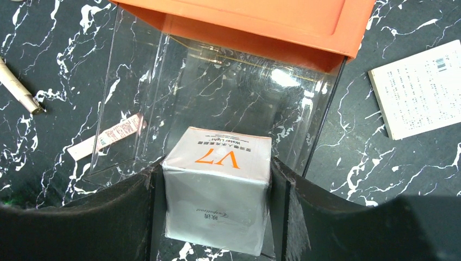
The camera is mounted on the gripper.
- the white booklet located at column 418, row 95 separation from fingertips: 223 millimetres.
